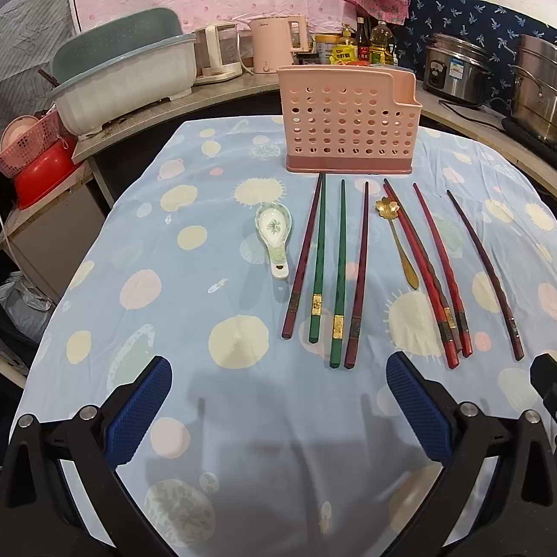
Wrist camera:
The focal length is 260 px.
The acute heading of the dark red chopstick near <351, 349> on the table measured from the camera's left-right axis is 74 degrees.
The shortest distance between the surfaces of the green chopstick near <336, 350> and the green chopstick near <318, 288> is 1.0 centimetres.
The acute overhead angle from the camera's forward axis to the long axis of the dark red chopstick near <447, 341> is 5 degrees.
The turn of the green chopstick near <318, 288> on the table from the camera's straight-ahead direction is 13 degrees.
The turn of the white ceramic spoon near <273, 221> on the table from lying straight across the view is 90 degrees.
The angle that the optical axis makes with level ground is 51 degrees.
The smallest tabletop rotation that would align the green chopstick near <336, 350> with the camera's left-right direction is 79 degrees.
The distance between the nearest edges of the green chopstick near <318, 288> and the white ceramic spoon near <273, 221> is 2.4 centimetres.
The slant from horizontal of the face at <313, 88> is 85 degrees.
